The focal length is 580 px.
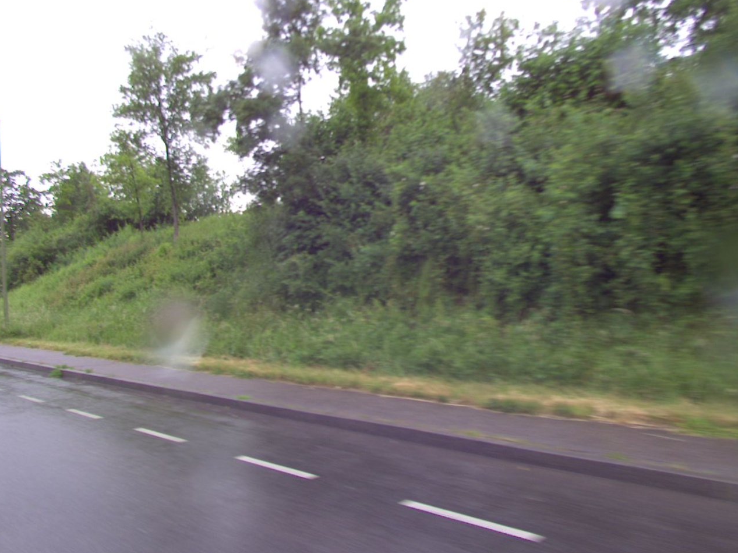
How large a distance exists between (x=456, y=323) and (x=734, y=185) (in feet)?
14.4

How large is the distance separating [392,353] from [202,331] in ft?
19.7

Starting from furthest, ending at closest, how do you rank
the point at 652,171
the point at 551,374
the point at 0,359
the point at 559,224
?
the point at 0,359, the point at 559,224, the point at 652,171, the point at 551,374

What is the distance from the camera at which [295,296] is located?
1340cm

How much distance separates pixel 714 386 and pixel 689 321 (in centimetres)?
133

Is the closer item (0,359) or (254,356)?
(254,356)

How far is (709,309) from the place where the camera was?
8.49m

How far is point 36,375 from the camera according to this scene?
40.7ft

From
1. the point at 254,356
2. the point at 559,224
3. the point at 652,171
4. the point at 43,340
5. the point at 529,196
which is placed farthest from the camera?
the point at 43,340

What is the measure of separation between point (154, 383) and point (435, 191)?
6568 millimetres

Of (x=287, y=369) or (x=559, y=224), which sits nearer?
(x=559, y=224)

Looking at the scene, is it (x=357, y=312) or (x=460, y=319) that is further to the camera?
(x=357, y=312)

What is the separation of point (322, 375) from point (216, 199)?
1216 inches

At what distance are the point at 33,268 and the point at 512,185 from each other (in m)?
32.2

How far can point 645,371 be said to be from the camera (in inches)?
296

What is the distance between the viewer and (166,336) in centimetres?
1438

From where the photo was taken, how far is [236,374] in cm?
1033

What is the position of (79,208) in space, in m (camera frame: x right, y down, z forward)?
(-22.14, -5.02, 43.48)

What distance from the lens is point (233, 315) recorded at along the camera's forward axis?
15351 mm

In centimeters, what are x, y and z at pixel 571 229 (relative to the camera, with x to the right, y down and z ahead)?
(309, -70, 912)

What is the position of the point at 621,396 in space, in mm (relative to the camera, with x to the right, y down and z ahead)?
(3168, 1467, 7434)

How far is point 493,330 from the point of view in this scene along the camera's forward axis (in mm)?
9786

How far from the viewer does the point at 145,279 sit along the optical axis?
2236 centimetres
